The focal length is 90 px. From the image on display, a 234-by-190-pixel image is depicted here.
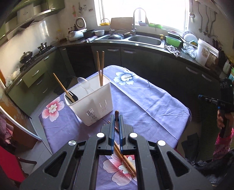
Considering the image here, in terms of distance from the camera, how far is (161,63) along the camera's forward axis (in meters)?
0.692

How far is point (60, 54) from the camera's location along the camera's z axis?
1349mm

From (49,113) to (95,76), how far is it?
13.78 inches

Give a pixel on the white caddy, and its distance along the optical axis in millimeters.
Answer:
(93, 102), 266 millimeters

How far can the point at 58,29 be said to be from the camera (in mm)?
1381

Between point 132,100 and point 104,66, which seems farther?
point 104,66

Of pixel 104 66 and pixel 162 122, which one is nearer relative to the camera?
pixel 162 122

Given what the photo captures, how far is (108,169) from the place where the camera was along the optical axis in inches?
8.83

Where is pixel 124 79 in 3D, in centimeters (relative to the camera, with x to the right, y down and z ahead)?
(4.9, -9.0, 50.7)

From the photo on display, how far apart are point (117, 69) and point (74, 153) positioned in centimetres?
57.7

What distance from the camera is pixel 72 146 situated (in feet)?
0.190

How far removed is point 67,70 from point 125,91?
1.721m

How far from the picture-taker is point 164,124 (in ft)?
1.024

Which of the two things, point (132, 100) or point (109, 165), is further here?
point (132, 100)

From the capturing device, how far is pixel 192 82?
0.618 metres

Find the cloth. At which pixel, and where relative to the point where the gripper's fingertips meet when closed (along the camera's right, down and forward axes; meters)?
(153, 105), offset (0.169, 0.009, 0.248)

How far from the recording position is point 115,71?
1.869 feet

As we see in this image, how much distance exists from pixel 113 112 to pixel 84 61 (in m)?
1.135

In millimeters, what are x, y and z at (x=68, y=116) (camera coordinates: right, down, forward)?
(-221, 95, 373)
